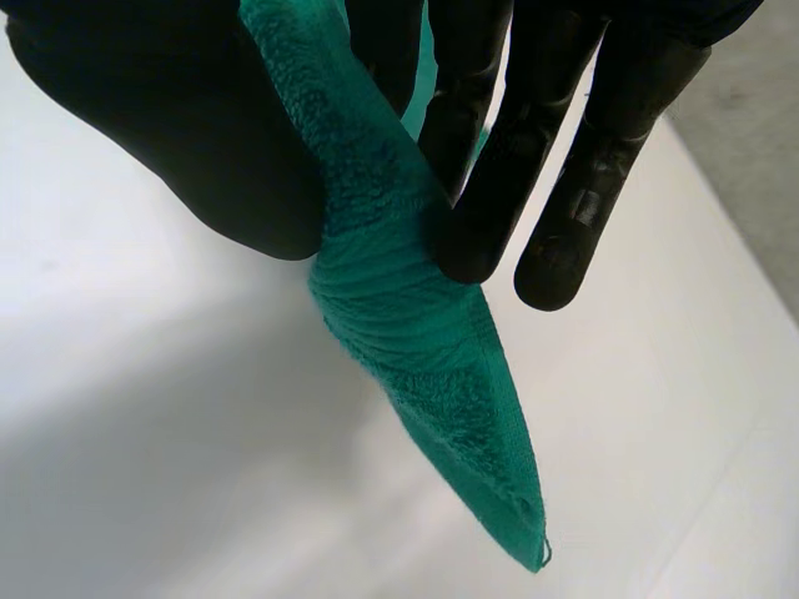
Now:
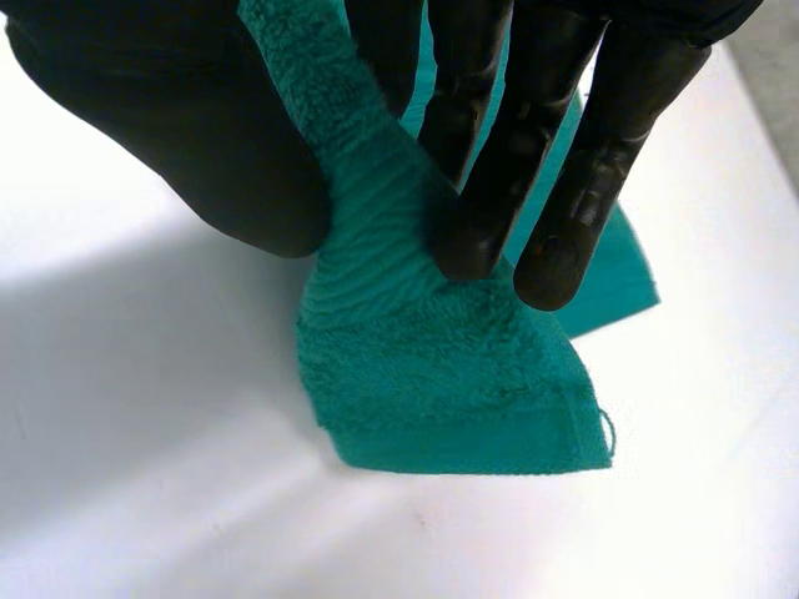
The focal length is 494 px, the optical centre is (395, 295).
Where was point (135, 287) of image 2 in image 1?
[115, 401]
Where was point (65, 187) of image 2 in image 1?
[54, 318]
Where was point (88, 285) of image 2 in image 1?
[73, 403]
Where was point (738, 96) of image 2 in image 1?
[680, 159]
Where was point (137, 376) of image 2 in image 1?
[117, 481]
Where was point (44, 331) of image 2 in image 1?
[33, 449]
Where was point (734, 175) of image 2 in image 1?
[682, 232]
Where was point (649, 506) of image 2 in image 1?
[617, 564]
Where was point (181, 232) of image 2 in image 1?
[156, 347]
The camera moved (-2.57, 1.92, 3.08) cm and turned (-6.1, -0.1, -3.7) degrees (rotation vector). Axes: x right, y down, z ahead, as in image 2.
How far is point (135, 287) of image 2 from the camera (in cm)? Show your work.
Match in image 1: (115, 401)
Lens distortion: small
Corrected for the turn = (115, 401) rotated by (6.1, 0.1, 3.7) degrees = (116, 329)
Parallax in y = 329 − 287 = 42 px
Pixels from centre = 329 − 295 = 34 px
Depth = (focal length × move down − pixels from centre × move ahead) ÷ parallax = (494 × 1.92 − 34 × 3.08) ÷ 42 = (948.48 − 104.72) ÷ 42 = 843.76 ÷ 42 = 20.1 cm
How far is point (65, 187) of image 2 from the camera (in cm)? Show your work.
Match in image 1: (54, 318)
Lens distortion: small
Corrected for the turn = (54, 318) rotated by (6.1, 0.1, 3.7) degrees = (55, 243)
Parallax in y = 243 − 187 = 56 px
Pixels from centre = 243 − 295 = -52 px
Depth = (focal length × move down − pixels from centre × move ahead) ÷ parallax = (494 × 1.92 − (-52) × 3.08) ÷ 56 = (948.48 − (-160.16)) ÷ 56 = 1108.64 ÷ 56 = 19.8 cm
